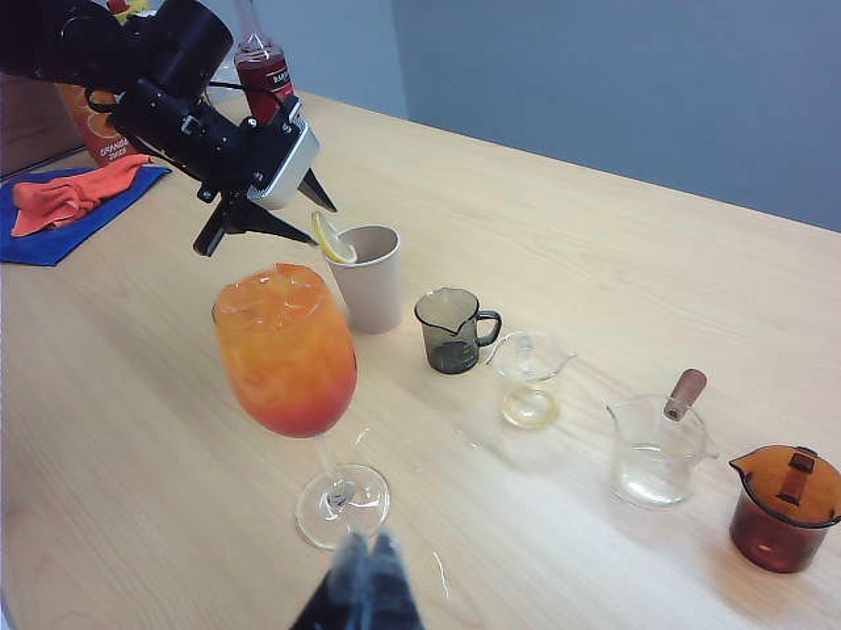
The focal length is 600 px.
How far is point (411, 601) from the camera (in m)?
0.398
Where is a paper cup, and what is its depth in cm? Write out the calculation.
Pixel: (369, 281)
Opposite edges: (362, 226), (365, 332)
Size in pixels = √((365 − 362)² + (332 − 226)²) = 106 px
True size ≈ 11.1 cm
Depth = focal length × true size ÷ size in pixels = 600 × 11.1 ÷ 106 = 62.8 cm
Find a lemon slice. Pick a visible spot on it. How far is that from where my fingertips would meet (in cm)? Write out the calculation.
Where the fingertips would meet: pixel (372, 545), depth ≈ 9.6 cm
Lemon slice: pixel (337, 250), depth ≈ 58.6 cm
Ahead = object depth − fingertip depth = 58.6 − 9.6 = 49.0 cm
Right of the fingertips ≈ -8.1 cm
Down from the fingertips ≈ -9.9 cm
Distance = √(ahead² + right² + down²) = √(49.0² + (-8.1)² + (-9.9)²) = 50.6 cm
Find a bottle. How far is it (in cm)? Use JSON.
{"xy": [258, 59], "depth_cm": 104.2}
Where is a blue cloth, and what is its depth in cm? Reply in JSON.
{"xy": [42, 248], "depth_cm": 85.1}
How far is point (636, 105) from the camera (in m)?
1.462
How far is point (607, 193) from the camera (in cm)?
79.0
